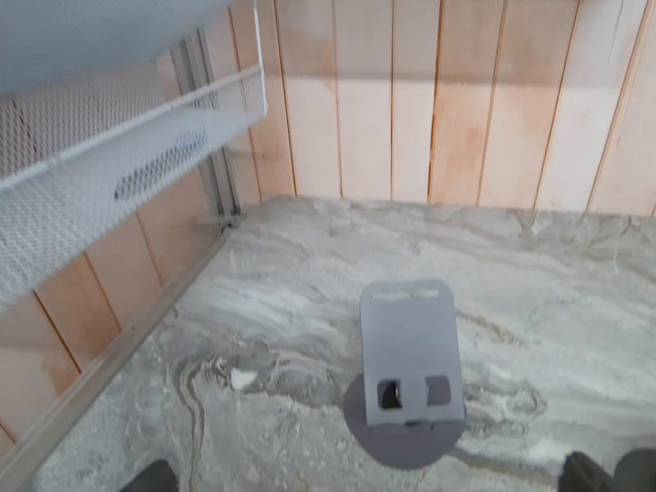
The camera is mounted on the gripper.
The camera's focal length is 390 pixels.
Which is the far one, pixel [503, 444] or pixel [361, 266]? Pixel [361, 266]
Figure out whether pixel [614, 457] or pixel [570, 478] is nearer the camera. Pixel [570, 478]
how far pixel [503, 444] from pixel [614, 457]
Roughly is fine. 0.07m
Am I right that pixel [633, 43] is closer to the camera than pixel [577, 486], or not? No
